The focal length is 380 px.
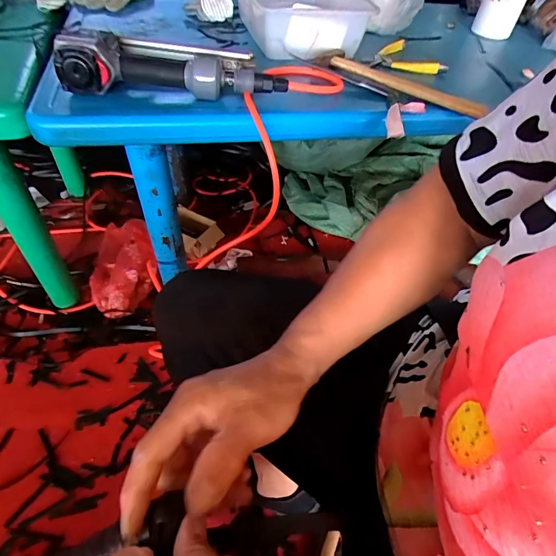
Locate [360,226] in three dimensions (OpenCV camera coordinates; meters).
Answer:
(0.226, -0.142, 1.038)

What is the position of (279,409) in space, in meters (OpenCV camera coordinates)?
(0.001, 0.076, 0.218)

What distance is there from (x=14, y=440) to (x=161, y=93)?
25.62 inches

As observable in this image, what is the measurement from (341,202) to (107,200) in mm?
715

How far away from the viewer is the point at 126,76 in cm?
49.7

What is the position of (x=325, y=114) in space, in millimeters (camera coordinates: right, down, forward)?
(66, -228, 528)

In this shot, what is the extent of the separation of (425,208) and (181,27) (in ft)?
2.301

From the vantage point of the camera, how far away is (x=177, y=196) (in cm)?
112.8

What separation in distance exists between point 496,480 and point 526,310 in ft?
0.252

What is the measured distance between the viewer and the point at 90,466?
0.659 metres

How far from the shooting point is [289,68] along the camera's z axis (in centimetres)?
60.3

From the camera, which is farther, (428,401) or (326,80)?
(326,80)

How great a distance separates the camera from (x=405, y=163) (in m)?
1.126

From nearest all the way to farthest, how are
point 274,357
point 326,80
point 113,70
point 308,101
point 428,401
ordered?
point 274,357
point 428,401
point 113,70
point 308,101
point 326,80

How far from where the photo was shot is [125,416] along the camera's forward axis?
0.710 m

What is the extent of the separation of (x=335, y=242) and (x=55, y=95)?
30.32 inches

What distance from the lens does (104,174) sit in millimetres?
1154

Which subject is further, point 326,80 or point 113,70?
point 326,80

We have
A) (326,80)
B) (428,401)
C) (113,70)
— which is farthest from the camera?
(326,80)

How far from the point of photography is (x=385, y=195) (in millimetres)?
1131

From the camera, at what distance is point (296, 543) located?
0.598m

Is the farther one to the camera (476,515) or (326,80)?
(326,80)

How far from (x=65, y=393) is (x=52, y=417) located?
4.9 cm
